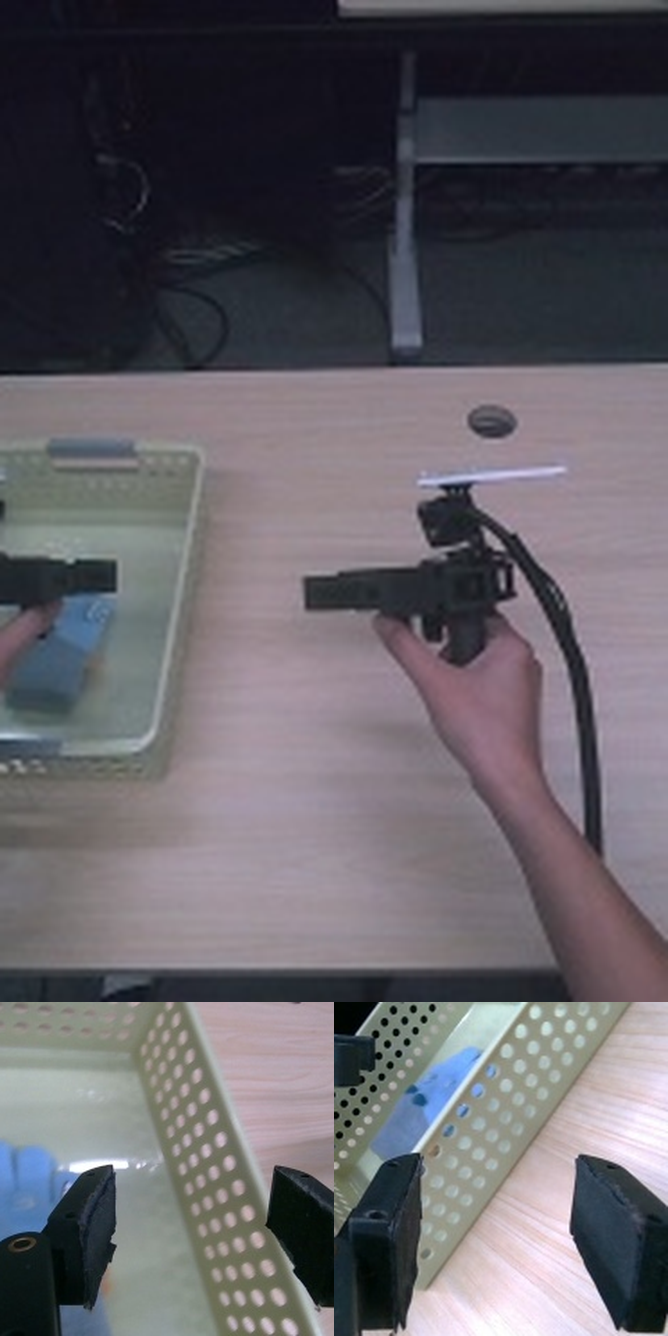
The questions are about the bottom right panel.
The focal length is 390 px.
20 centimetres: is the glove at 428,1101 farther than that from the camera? Yep.
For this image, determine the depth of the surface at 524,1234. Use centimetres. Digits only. 25.5
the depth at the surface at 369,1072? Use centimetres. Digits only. 37.9
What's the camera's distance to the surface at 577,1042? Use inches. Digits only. 10.7
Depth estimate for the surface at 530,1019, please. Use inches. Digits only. 9.3
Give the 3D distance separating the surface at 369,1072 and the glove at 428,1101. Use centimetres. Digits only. 8.4
